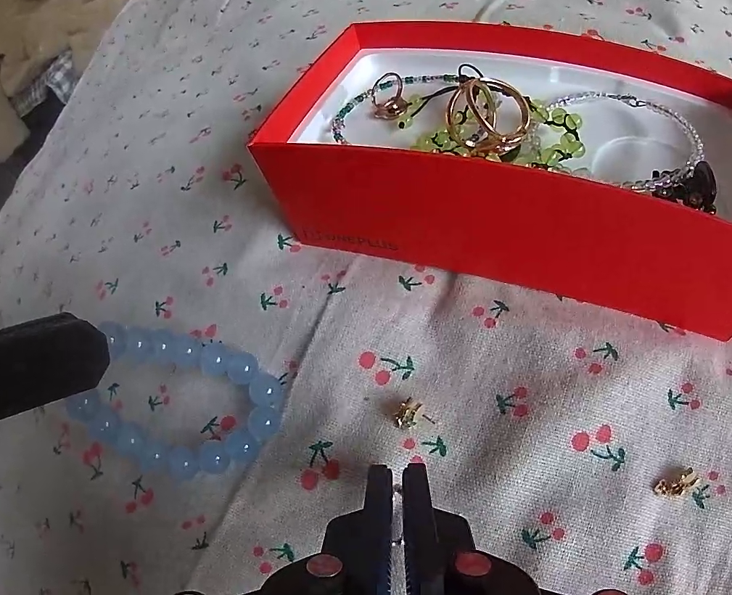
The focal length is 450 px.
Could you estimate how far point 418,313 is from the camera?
0.159 metres

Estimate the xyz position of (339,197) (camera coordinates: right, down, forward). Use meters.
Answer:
(-0.009, -0.034, 0.151)

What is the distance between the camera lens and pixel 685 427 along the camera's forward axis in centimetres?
11.2

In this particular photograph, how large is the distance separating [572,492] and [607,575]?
29 millimetres

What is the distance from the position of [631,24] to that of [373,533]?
1.032 ft

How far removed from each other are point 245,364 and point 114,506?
81 mm

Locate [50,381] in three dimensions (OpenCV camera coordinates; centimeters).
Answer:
(-8.1, 1.8, 9.2)

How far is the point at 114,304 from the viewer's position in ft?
0.661

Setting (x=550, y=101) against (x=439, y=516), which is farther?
(x=550, y=101)

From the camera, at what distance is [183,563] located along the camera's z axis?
0.413 ft

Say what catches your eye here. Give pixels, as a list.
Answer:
- small silver ring (396,492)
- pale-blue bead bracelet (193,405)

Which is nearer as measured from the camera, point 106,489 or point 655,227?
point 655,227

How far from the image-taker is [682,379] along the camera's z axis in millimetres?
119

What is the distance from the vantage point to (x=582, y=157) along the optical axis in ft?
0.449

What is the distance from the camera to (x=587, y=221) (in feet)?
0.370

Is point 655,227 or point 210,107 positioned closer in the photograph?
point 655,227

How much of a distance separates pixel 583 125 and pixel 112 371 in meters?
0.224

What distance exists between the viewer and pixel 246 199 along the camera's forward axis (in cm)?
20.6
